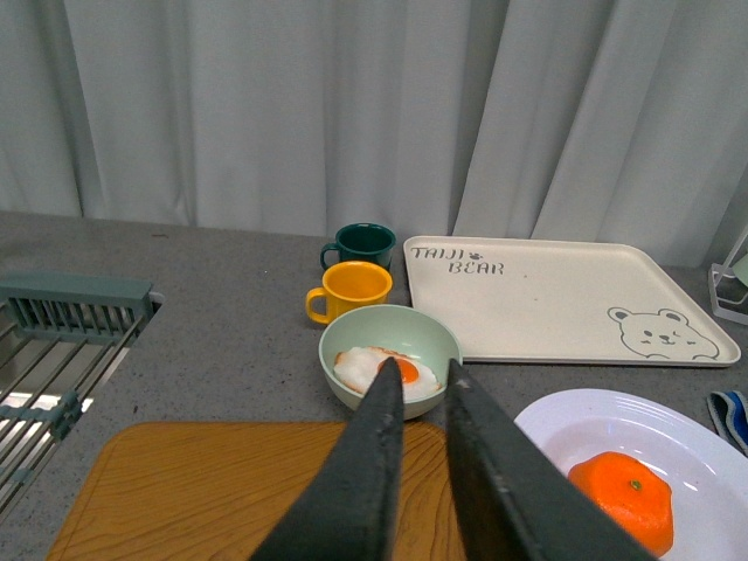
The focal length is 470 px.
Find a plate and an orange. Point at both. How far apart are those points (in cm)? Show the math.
Plate: pixel (520, 300), depth ≈ 61.2 cm
Orange: pixel (620, 484), depth ≈ 32.7 cm
Difference across the image ≈ 12.3 cm
Depth difference = 61.2 - 32.7 = 28.5 cm
Distance = sqrt(difference across the image^2 + depth difference^2) = sqrt(12.3^2 + 28.5^2) = 31.0 cm
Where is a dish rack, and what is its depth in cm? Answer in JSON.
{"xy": [68, 327], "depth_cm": 61.8}
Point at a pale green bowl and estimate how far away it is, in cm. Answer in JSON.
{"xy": [403, 330], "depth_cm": 49.2}
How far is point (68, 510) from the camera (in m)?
0.35
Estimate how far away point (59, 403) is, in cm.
45.4
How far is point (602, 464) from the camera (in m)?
0.34
